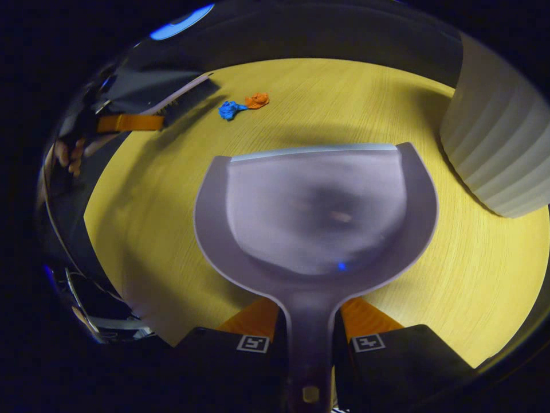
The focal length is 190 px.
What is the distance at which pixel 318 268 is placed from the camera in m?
0.139

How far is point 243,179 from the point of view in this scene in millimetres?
187

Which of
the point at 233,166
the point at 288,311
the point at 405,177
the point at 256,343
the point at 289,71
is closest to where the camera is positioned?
the point at 256,343

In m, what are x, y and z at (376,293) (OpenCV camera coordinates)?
(0.080, 0.083, 0.119)

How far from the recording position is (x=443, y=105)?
16.9 cm

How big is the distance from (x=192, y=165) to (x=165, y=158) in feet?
0.293

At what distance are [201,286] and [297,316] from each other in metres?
0.117

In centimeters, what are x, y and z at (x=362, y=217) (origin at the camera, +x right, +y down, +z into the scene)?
(7.4, 1.1, 14.4)

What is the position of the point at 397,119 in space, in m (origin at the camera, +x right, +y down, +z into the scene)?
(0.157, -0.138, 0.180)

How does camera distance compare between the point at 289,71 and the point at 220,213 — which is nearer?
the point at 220,213

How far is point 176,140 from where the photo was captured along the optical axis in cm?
28.3

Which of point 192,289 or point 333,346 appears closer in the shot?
point 333,346

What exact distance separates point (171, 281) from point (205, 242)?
0.349ft

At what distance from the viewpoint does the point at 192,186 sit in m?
0.220

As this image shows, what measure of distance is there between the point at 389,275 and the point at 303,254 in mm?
73

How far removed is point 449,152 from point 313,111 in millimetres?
185

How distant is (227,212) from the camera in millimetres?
181

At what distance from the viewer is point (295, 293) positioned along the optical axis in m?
0.116

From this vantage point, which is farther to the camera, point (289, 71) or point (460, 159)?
point (289, 71)

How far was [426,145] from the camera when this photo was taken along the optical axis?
15.4 centimetres

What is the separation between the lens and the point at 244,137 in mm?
229

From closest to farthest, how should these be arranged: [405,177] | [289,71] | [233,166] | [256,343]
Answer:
[256,343] < [405,177] < [233,166] < [289,71]

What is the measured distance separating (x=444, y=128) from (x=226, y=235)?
0.272m
